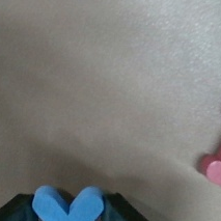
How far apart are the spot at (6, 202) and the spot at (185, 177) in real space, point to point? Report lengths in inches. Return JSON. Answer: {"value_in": 2.8}
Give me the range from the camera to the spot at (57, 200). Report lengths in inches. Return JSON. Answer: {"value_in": 5.6}
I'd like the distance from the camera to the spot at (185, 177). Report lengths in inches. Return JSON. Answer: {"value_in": 6.4}
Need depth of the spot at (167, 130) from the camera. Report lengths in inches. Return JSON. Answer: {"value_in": 6.2}
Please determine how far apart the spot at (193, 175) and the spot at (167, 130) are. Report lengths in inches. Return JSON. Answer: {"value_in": 0.8}
